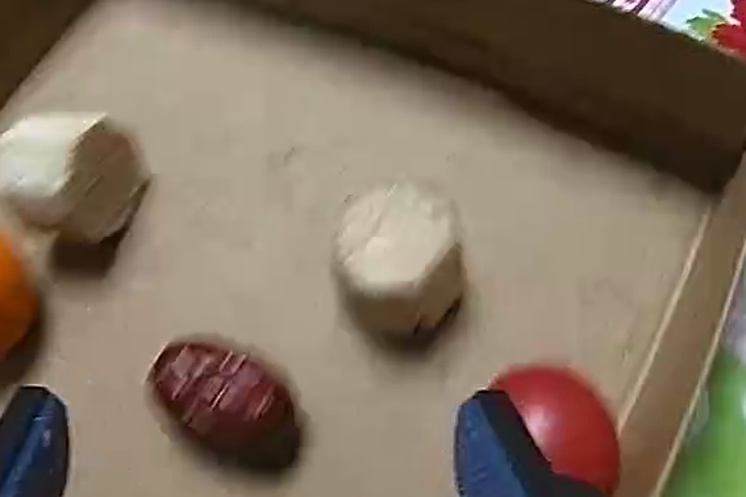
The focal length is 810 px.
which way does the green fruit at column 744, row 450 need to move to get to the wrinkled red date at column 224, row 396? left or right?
left
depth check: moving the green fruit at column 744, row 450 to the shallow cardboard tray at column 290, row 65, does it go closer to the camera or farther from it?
farther
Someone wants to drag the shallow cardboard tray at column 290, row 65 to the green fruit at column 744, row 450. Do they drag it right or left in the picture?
right
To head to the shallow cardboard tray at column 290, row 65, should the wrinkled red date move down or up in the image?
up
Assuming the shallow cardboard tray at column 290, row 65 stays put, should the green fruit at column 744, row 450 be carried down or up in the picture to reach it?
up
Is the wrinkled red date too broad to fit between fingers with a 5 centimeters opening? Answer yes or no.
no
